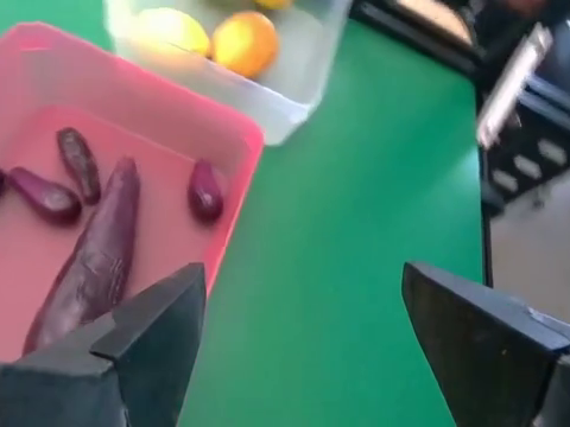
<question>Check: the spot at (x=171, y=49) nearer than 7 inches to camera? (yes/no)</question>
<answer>no</answer>
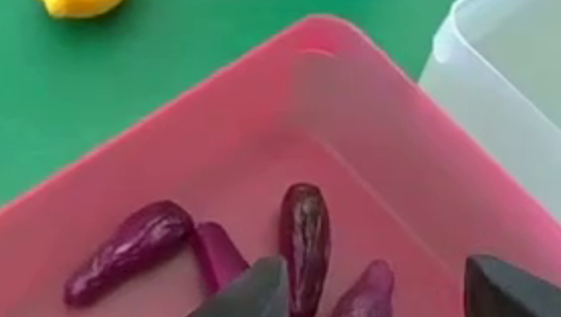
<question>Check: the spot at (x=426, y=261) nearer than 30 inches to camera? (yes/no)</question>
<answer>yes</answer>
